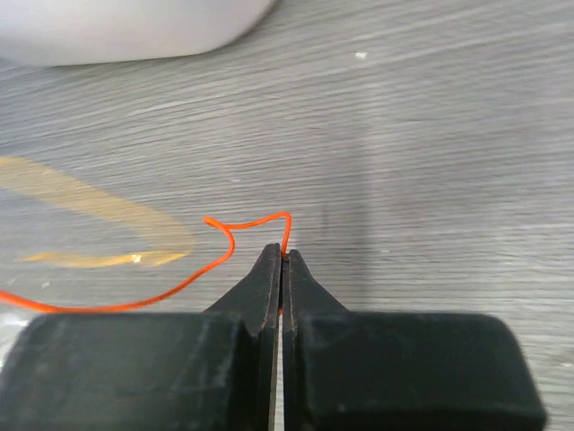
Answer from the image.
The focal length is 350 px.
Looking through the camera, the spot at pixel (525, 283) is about 14.9 centimetres away.
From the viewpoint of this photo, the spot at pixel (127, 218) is 21.8 centimetres away.
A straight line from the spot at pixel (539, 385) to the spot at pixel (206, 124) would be 20.4 centimetres long.
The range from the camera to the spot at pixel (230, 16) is 16.6 centimetres.
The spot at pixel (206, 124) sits 20.1 centimetres from the camera.
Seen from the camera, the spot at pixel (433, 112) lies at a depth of 16.2 centimetres.
